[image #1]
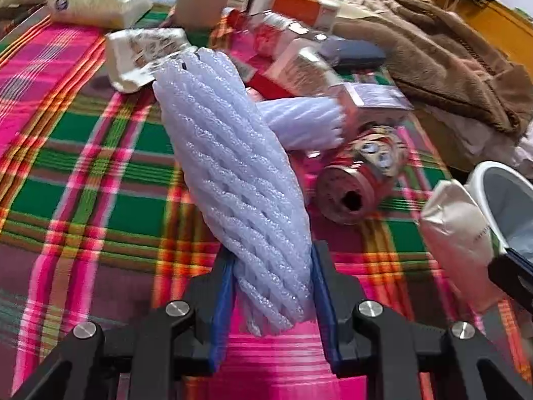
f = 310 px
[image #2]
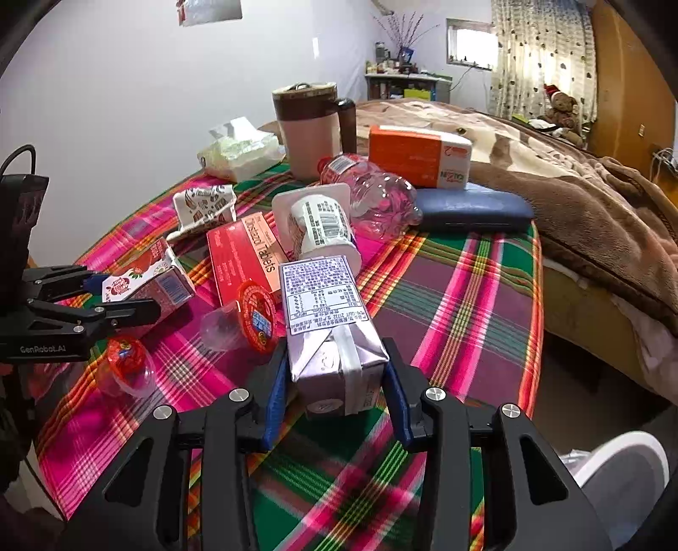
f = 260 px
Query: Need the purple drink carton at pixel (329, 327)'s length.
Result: 78 mm
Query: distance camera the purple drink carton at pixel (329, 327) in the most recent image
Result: 101 mm
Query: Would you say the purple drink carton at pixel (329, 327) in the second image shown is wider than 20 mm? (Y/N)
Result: Y
